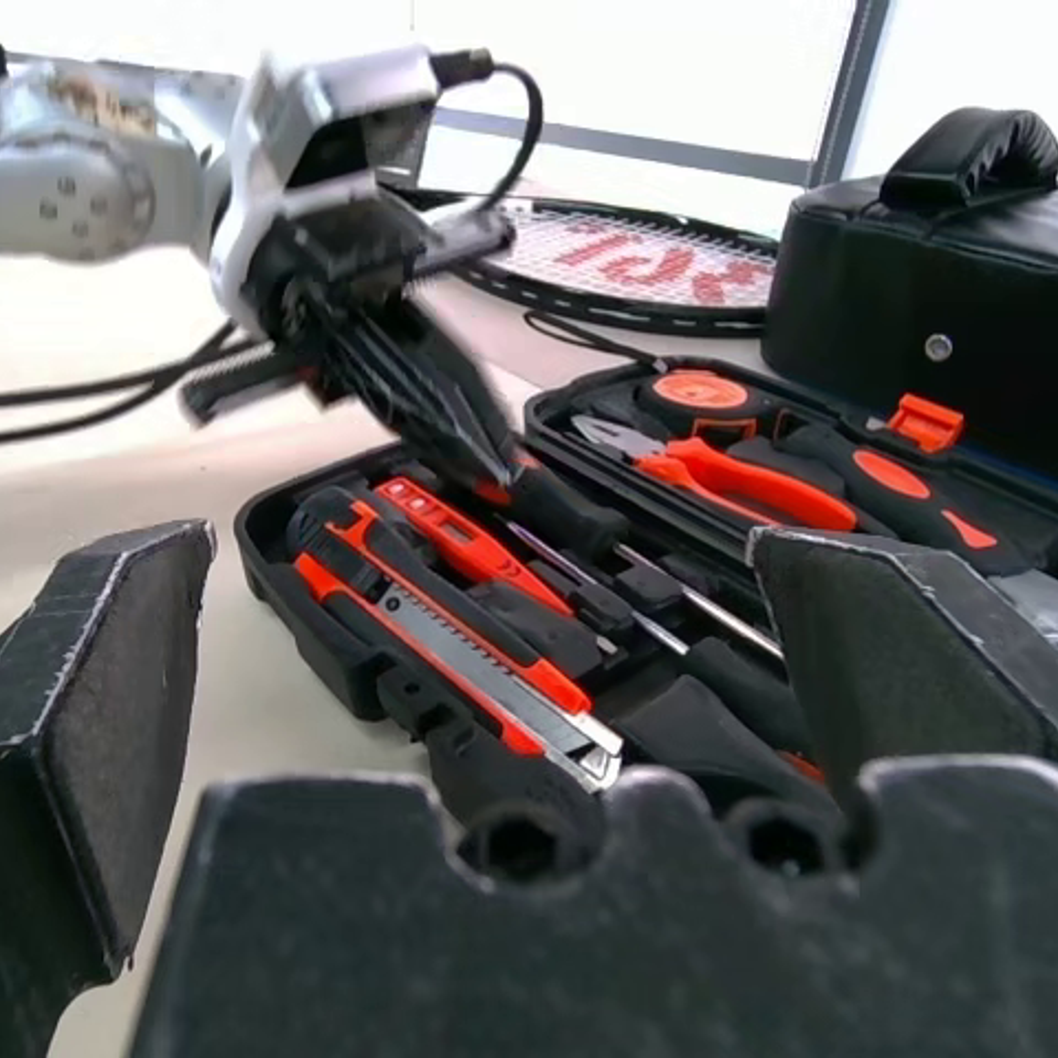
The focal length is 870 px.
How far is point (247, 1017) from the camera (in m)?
0.040
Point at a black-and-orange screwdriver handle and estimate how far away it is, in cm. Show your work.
Position in the image: (893, 494)
Endpoints: (802, 428), (1012, 574)
Size in the image = sqrt((1012 - 802)^2 + (574 - 428)^2) = 256 px
Actual size ≈ 11.0 cm
Depth = focal length * actual size / size in the image = 870 * 11.0 / 256 = 37.4 cm
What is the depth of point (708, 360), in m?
0.458
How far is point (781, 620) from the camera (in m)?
0.099
